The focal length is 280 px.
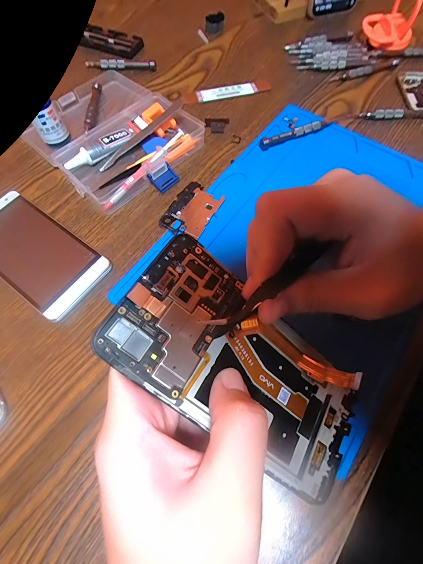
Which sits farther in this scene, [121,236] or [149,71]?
[149,71]

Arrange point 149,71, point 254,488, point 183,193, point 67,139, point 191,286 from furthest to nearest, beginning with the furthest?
1. point 149,71
2. point 67,139
3. point 183,193
4. point 191,286
5. point 254,488

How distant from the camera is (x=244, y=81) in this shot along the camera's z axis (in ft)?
1.23

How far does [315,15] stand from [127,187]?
1.385ft

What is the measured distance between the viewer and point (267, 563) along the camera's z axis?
0.594 feet

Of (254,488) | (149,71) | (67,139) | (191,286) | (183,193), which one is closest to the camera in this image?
(254,488)

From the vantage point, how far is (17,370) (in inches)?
9.01

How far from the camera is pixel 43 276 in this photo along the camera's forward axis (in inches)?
9.97

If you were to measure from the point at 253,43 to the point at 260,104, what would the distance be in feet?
0.44

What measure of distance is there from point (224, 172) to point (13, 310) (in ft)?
0.81

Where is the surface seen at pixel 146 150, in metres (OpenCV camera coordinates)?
(-0.074, -0.151, 0.324)

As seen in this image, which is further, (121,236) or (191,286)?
(121,236)

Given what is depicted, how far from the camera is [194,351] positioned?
129 millimetres

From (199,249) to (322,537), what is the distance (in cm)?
20.3

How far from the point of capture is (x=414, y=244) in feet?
0.50

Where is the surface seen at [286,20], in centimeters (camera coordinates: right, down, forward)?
(11.4, -39.9, 43.3)

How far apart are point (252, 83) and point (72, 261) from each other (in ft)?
1.06

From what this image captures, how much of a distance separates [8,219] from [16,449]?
0.672 ft

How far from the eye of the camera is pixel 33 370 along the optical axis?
0.751 ft

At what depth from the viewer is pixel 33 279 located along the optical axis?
9.90 inches

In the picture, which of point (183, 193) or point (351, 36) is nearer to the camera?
point (183, 193)

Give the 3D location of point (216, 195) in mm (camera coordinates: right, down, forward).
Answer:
(5, -90, 295)

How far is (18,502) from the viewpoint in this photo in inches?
7.65
